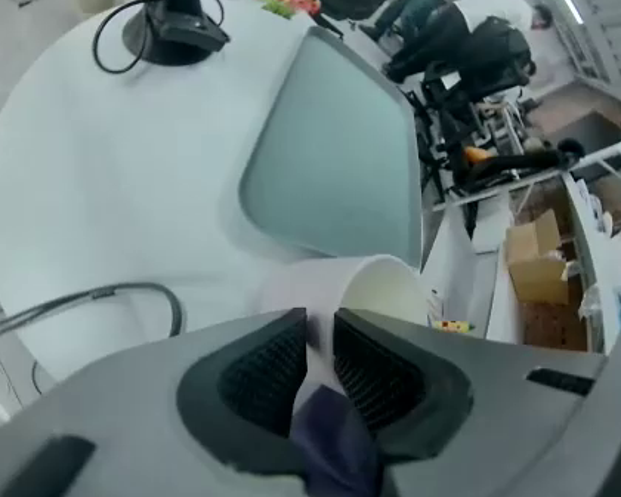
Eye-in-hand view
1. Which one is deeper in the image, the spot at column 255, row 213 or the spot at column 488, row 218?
The spot at column 488, row 218.
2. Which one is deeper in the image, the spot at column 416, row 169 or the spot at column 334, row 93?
The spot at column 416, row 169.
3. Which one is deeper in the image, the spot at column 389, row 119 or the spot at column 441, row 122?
The spot at column 441, row 122.
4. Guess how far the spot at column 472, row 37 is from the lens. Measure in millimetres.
About 817 millimetres.
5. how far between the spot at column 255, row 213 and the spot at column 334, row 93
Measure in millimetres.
About 205 millimetres.
